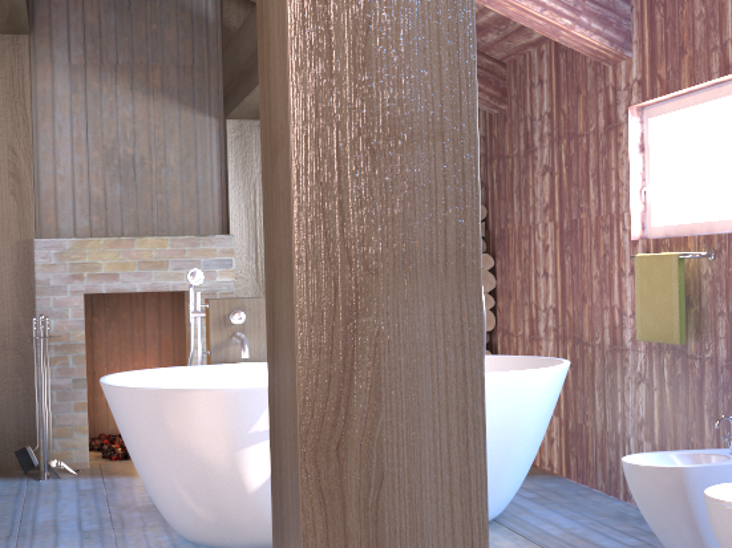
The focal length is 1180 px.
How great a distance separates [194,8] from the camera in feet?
22.8

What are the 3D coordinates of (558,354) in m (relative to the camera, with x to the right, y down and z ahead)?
(0.98, 0.41, 6.02)

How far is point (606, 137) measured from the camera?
5.42m

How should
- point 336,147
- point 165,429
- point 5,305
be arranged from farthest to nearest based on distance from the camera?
point 5,305, point 165,429, point 336,147

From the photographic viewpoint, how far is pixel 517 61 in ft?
21.2

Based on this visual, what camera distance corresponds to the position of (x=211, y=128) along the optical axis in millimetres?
6961

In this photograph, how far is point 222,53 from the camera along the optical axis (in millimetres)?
6923

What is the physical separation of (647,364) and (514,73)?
6.89 feet

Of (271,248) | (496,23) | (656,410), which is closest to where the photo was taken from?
(271,248)

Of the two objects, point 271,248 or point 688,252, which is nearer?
point 271,248

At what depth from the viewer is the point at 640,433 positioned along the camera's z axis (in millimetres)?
5158

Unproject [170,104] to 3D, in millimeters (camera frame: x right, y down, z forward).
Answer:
(-1148, -999, 6900)

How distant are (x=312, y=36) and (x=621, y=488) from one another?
13.8ft

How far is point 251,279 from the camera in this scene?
22.7 feet

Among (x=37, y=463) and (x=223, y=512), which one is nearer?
(x=223, y=512)

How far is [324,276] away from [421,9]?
38cm

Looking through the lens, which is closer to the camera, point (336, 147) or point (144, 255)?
point (336, 147)

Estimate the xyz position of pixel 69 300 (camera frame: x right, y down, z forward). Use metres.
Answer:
(-1.66, 0.15, 6.54)

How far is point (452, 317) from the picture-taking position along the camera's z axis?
158cm

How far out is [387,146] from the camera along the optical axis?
1555mm

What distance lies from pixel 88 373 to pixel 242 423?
3.90 meters

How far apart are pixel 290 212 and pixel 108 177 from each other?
5470mm

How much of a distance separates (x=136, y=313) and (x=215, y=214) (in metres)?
1.39
